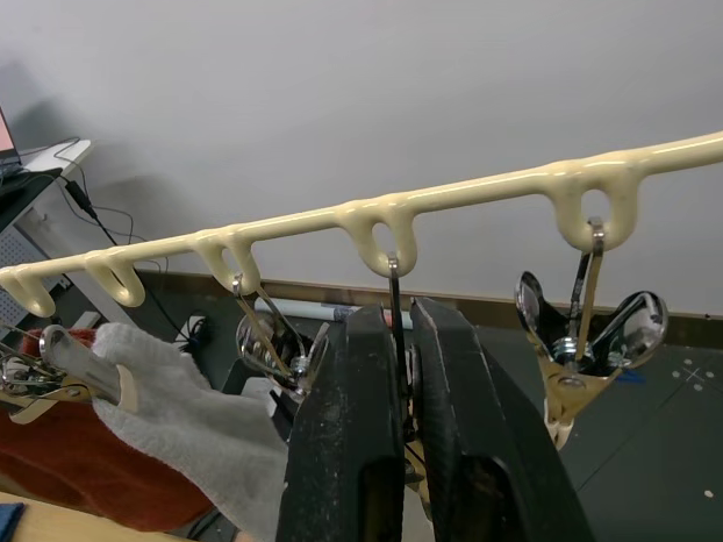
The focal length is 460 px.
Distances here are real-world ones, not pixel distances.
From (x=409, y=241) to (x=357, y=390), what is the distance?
51 millimetres

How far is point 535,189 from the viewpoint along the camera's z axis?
99 millimetres

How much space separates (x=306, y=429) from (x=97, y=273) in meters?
0.121

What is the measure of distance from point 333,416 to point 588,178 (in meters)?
0.073

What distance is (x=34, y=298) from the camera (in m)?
0.169

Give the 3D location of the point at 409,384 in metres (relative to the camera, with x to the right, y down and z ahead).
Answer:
(0.009, 0.021, 0.083)

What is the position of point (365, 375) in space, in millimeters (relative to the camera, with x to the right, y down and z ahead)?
(1, 16, 70)

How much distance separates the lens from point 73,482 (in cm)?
22.0

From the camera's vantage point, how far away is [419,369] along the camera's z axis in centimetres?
8.1

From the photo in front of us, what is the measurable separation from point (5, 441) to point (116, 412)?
0.080m

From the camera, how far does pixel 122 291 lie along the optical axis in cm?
15.4

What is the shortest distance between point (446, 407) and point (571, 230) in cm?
6.4

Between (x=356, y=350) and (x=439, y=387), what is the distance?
15mm

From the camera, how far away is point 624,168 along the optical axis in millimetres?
94

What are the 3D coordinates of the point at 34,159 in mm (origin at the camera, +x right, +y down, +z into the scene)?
(-753, -255, 1018)

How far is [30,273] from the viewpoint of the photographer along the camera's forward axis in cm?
16.2

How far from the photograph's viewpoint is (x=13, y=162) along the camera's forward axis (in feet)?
3.368

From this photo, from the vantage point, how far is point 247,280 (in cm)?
12.3
